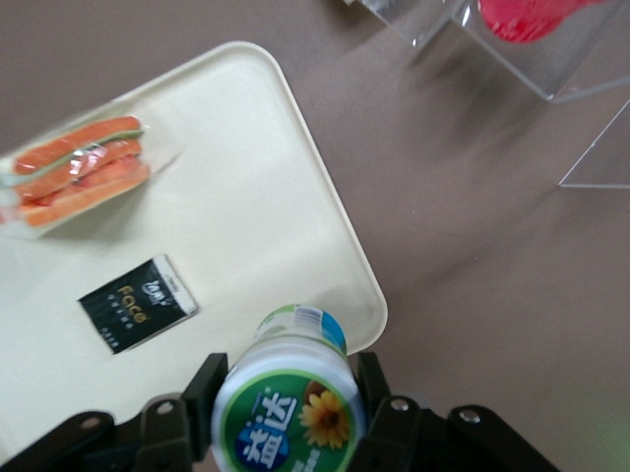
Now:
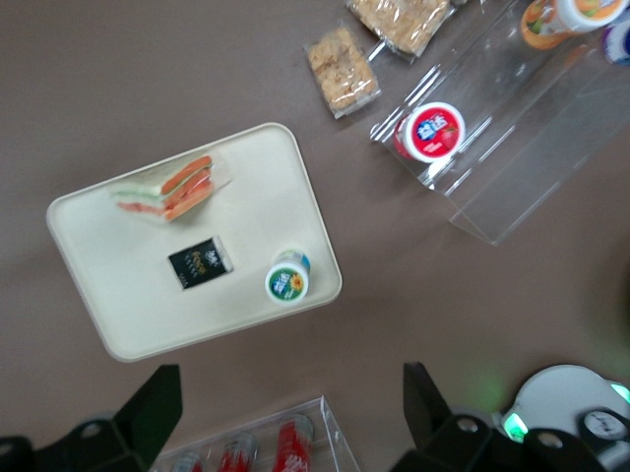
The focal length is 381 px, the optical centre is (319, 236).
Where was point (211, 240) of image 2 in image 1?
[150, 263]
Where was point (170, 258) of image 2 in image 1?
[82, 301]
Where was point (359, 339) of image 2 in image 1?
[425, 403]
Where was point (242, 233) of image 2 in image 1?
[207, 245]
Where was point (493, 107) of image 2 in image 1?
out of view
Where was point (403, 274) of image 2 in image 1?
[488, 285]
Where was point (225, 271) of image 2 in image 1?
[184, 315]
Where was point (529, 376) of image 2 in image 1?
out of view
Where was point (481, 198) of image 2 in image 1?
[612, 136]
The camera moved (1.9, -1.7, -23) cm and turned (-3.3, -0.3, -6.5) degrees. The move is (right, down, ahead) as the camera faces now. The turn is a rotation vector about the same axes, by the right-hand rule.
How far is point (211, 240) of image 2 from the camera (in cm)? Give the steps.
In image 1: (150, 263)
Lens distortion: small
Corrected for the turn = (150, 263) rotated by (3.3, 0.3, 6.5) degrees = (152, 222)
Disparity in x = 152 - 211 = -59 px
Pixels from centre = 152 - 319 = -167 px
Depth = (focal length * move right - pixels from centre * move ahead) / disparity = (381 * 1.9 - (-167) * (-23)) / (-59) = (723.9 - 3841) / (-59) = -3117.1 / (-59) = 52.8 cm
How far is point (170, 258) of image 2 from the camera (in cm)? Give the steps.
In image 1: (82, 301)
Lens distortion: small
Corrected for the turn = (82, 301) rotated by (3.3, 0.3, 6.5) degrees = (82, 252)
Disparity in x = 82 - 170 = -88 px
Pixels from centre = 82 - 319 = -237 px
Depth = (focal length * move right - pixels from centre * move ahead) / disparity = (381 * 1.9 - (-237) * (-23)) / (-88) = (723.9 - 5451) / (-88) = -4727.1 / (-88) = 53.7 cm
